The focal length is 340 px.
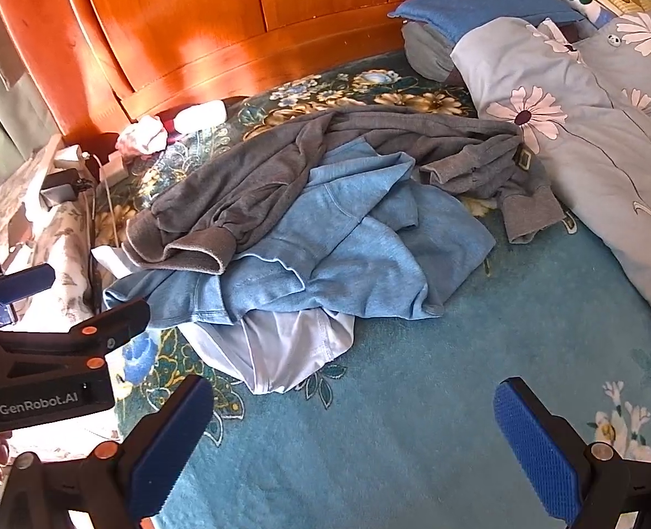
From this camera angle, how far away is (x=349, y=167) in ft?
1.287

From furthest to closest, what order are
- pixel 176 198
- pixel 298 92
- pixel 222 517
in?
1. pixel 298 92
2. pixel 176 198
3. pixel 222 517

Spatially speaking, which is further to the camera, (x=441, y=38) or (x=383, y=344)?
(x=441, y=38)

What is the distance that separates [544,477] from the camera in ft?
0.205

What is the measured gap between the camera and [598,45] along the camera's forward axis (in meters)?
0.444

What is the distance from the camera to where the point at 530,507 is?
8.54 inches

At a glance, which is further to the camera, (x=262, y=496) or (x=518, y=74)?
(x=518, y=74)

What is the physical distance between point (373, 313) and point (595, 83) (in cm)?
56.4

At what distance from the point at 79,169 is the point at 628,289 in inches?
34.13

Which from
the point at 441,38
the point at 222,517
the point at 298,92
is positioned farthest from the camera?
the point at 298,92

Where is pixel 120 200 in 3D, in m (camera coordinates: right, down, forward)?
(-0.343, -0.106, 0.483)

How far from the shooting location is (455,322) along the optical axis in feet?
1.089

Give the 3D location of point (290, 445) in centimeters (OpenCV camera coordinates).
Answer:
(-3.6, 17.2, 28.9)

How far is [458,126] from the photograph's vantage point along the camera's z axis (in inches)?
16.85

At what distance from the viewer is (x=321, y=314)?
34.0 centimetres

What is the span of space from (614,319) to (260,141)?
1.723ft

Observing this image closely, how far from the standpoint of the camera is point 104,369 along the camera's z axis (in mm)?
101

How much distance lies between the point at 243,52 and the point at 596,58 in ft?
2.411

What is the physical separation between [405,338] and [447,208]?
164 millimetres

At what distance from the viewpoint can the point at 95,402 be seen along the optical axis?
0.099 m

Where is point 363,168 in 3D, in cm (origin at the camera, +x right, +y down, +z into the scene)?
(4.5, -11.5, 39.5)

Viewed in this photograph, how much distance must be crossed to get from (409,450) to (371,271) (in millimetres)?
185

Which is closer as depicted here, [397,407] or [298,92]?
[397,407]
